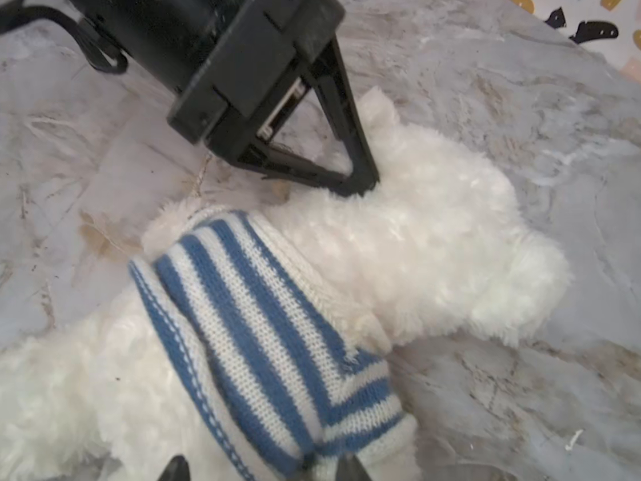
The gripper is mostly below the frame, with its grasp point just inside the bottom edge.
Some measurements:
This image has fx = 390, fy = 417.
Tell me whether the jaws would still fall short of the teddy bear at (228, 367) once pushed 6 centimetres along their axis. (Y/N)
N
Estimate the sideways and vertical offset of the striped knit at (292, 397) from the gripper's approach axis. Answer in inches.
It's 0.5 inches to the right and 0.9 inches down.
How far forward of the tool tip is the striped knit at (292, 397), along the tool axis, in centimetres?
The striped knit at (292, 397): 4.4 centimetres.
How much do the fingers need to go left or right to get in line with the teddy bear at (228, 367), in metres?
0.011 metres to the left, roughly.
